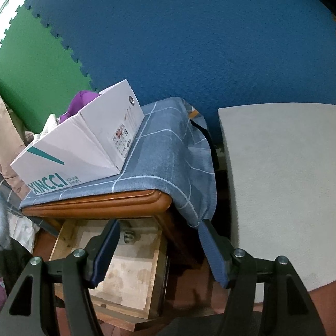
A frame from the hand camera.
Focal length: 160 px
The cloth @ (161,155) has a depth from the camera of 9 inches.
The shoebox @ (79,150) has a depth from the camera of 8 inches.
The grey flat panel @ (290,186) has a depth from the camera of 6 inches.
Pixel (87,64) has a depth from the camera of 17 inches.
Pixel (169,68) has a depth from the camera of 17 inches.
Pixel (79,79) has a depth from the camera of 19 inches.
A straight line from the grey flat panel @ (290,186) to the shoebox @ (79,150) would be 12 inches long.
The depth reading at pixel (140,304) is 10 inches.
